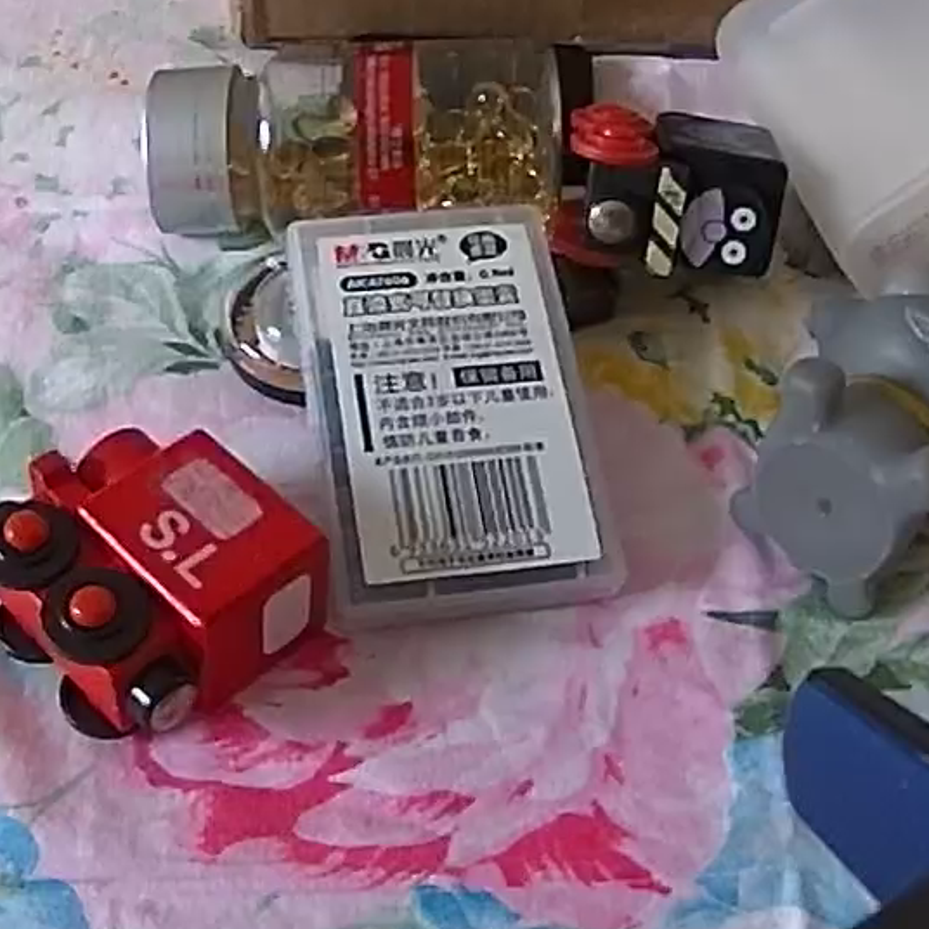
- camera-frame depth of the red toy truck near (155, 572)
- approx. 0.215 m
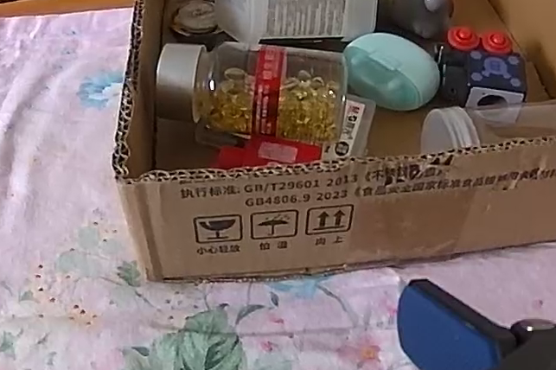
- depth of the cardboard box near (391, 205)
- approx. 0.267 m
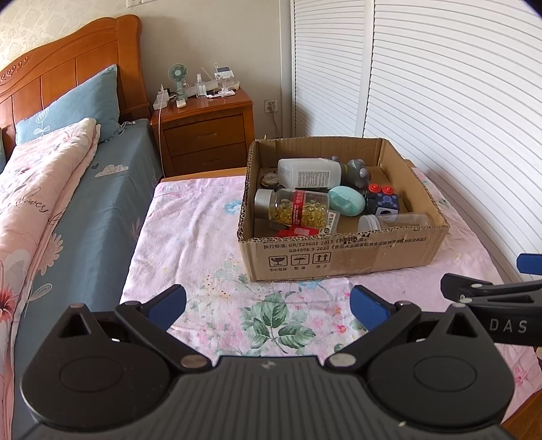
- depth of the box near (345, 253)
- approx. 0.269 m
